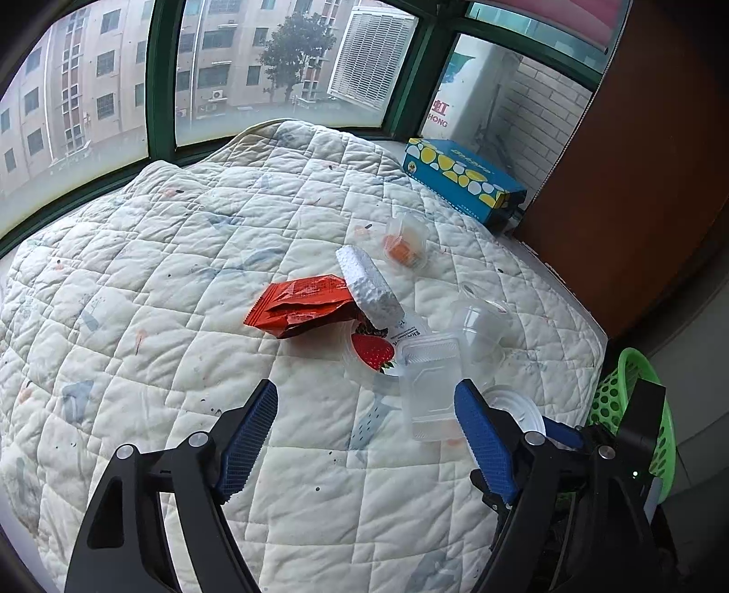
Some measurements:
the white foam block at <373, 295> end-to-end length ... 0.08 meters
depth at the white foam block at <373, 295> ... 0.20 meters
